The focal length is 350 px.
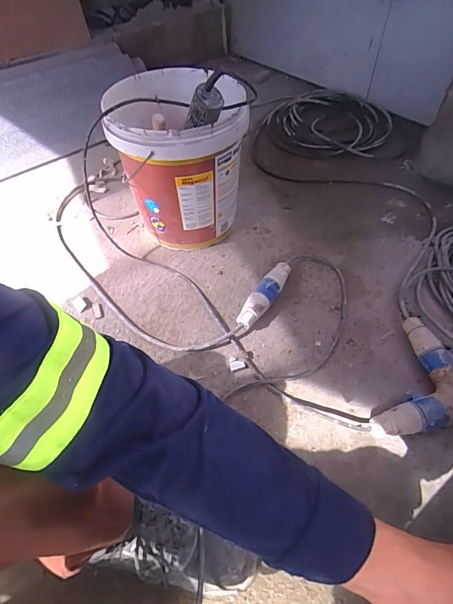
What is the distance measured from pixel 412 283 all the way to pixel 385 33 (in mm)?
1068

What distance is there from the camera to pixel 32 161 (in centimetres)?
113.3

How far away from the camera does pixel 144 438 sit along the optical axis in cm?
24.8

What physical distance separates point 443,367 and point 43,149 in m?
1.272

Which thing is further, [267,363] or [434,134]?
[434,134]

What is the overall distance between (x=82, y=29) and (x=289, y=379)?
1.550m

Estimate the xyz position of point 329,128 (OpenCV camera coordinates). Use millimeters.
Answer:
(375, -630, 1273)

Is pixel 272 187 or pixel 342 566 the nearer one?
pixel 342 566

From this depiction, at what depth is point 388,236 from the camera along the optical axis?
912 millimetres

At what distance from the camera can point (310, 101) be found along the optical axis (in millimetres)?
1371

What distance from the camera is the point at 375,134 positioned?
1.229 meters

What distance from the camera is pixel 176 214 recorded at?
0.809 meters

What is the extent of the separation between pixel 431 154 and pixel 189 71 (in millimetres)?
752

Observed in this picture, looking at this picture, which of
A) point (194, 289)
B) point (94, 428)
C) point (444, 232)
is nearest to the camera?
point (94, 428)

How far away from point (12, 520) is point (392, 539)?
0.266m

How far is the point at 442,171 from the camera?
3.430 ft

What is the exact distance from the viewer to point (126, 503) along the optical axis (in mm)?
381

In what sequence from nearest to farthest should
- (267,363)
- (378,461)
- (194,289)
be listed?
1. (378,461)
2. (267,363)
3. (194,289)

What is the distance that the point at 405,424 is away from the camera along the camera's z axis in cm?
58.2

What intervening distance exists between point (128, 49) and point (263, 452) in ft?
5.478

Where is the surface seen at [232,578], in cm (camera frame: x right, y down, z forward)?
(0.7, 35.2, 44.7)

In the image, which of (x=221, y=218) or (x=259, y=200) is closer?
(x=221, y=218)

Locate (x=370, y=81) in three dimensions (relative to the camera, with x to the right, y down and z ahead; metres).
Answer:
(0.568, -0.873, 1.385)
